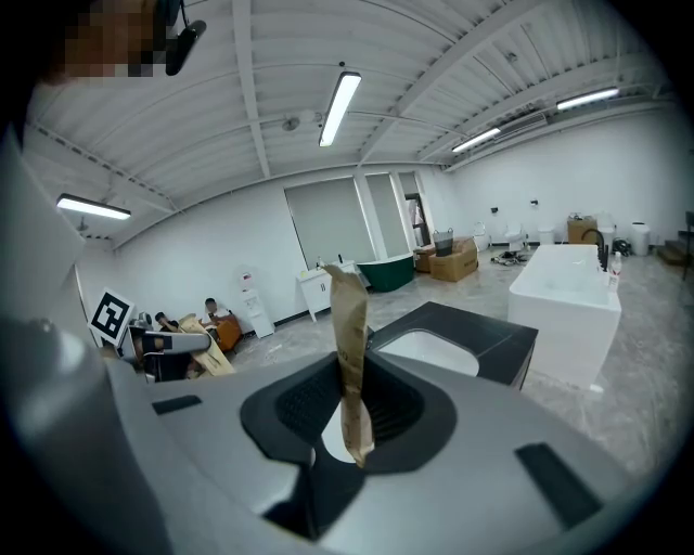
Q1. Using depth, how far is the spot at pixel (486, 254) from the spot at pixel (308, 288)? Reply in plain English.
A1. I get 4.12 metres.

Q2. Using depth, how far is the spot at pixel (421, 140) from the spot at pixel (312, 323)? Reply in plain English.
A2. I get 4.25 metres.

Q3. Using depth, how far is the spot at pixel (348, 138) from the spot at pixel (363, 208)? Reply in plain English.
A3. I get 1.46 metres.

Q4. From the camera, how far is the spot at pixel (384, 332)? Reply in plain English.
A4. It's roughly 0.63 metres from the lens.

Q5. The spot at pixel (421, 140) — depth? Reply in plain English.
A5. It's about 2.78 metres away.

